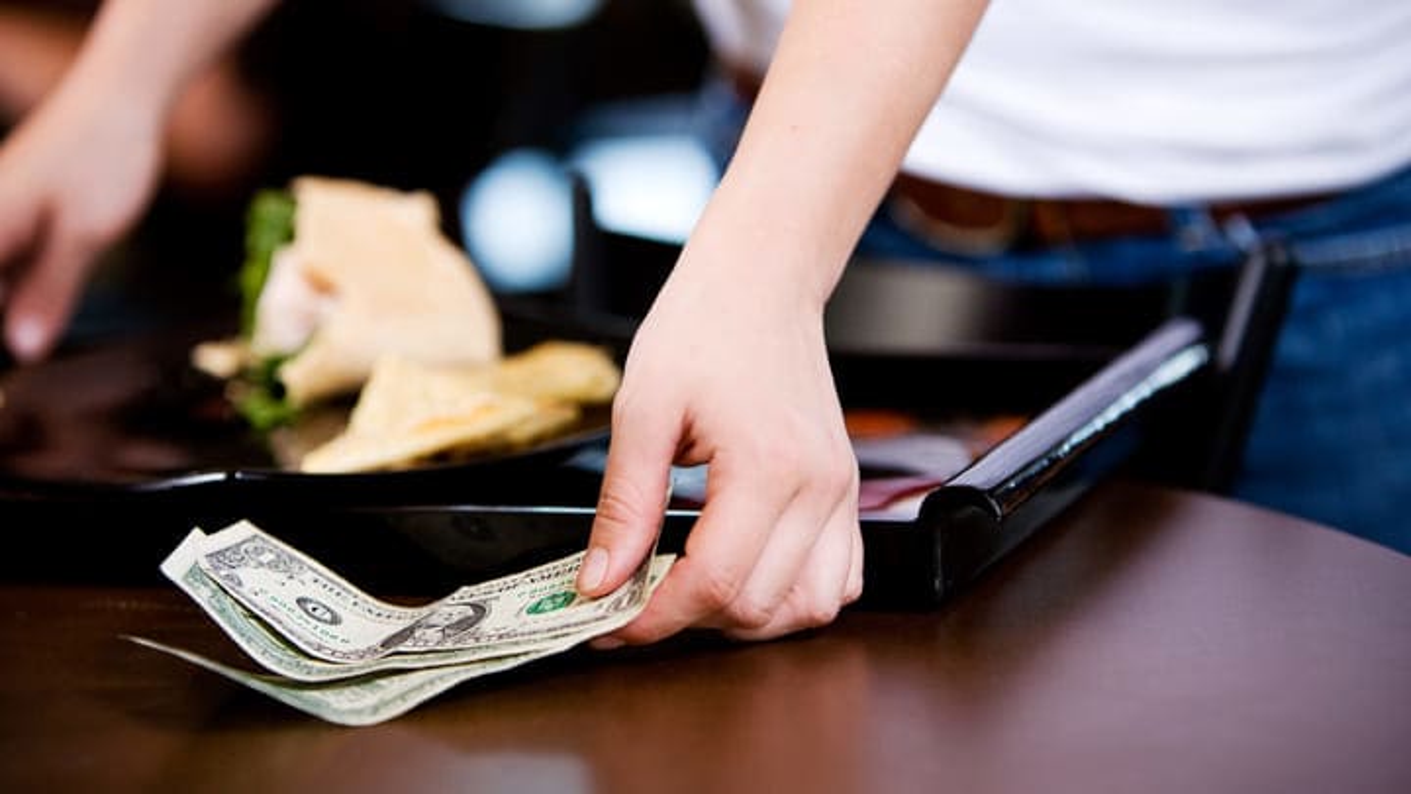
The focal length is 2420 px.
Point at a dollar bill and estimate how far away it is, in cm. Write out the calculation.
Location: (394, 669)
Opposite edges: (128, 638), (645, 602)
Size in pixels = sqrt((645 - 128)^2 + (638 - 602)^2) = 518 px
Actual size ≈ 15.7 cm
Distance = focal length * actual size / size in pixels = 2420 * 15.7 / 518 = 73.3 cm
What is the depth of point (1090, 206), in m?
1.061
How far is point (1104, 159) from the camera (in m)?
1.045
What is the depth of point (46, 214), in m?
1.028
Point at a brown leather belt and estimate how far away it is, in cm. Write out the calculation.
Location: (1041, 218)
Opposite edges: (892, 210), (1323, 198)
Size in pixels = sqrt((1323 - 892)^2 + (210 - 198)^2) = 431 px
Actual size ≈ 19.3 cm
Distance = focal length * actual size / size in pixels = 2420 * 19.3 / 431 = 108.4 cm
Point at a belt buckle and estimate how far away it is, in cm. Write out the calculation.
Location: (965, 232)
Opposite edges: (892, 216), (1027, 232)
Size in pixels = sqrt((1027 - 892)^2 + (232 - 216)^2) = 136 px
Actual size ≈ 6.2 cm
Distance = focal length * actual size / size in pixels = 2420 * 6.2 / 136 = 110.3 cm
